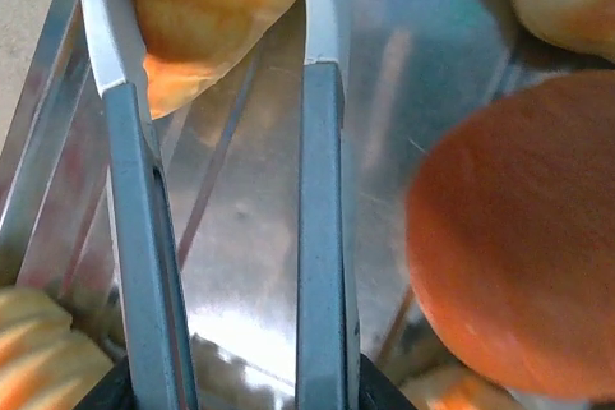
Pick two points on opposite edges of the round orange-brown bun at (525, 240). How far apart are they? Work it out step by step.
True size ≈ 8.7 cm
Edges: (525, 90), (525, 392)
Apparent size = 392 − 90 = 302 px
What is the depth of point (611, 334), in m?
0.12
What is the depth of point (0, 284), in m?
0.22
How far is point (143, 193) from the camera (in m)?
0.09
